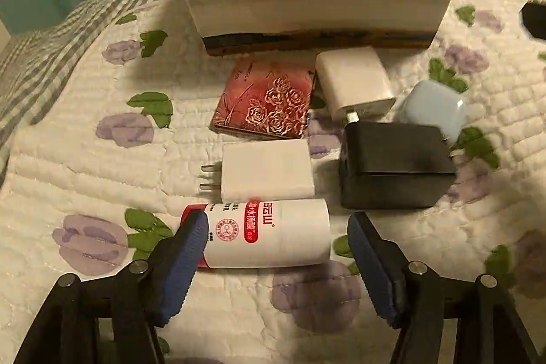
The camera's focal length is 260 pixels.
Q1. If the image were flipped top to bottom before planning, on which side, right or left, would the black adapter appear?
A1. Right.

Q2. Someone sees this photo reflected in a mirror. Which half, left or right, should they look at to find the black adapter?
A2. Left.

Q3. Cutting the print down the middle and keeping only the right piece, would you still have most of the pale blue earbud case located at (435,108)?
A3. Yes.

